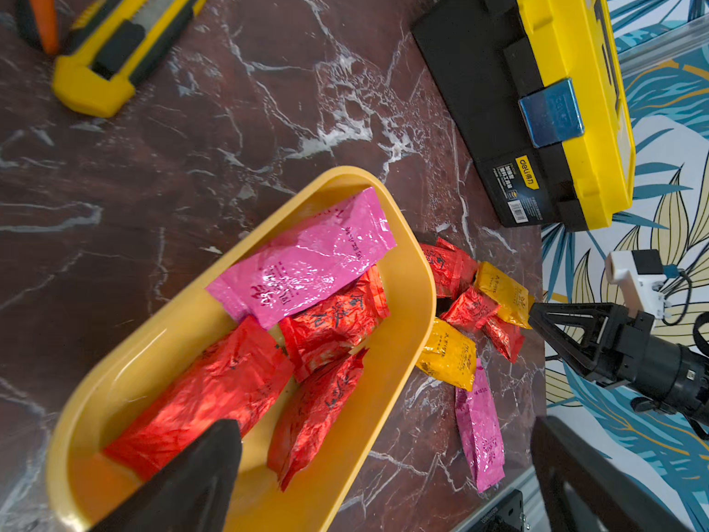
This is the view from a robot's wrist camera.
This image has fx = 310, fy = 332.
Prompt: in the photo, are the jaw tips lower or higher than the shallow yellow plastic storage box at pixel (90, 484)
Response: higher

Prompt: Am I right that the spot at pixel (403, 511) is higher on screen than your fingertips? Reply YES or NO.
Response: NO

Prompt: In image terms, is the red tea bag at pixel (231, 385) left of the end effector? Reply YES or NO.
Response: YES

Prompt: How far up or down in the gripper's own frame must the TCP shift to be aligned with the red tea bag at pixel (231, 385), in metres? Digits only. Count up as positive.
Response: -0.07

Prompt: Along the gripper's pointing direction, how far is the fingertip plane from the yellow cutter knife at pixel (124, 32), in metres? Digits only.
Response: 0.16

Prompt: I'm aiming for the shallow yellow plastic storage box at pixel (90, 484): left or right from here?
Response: left

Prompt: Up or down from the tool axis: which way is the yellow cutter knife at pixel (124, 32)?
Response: up

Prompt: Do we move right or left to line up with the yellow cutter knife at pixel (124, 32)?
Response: left

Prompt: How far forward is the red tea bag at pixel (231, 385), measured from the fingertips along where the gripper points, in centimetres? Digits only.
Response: 8

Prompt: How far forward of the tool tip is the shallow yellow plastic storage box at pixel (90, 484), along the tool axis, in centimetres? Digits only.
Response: 2

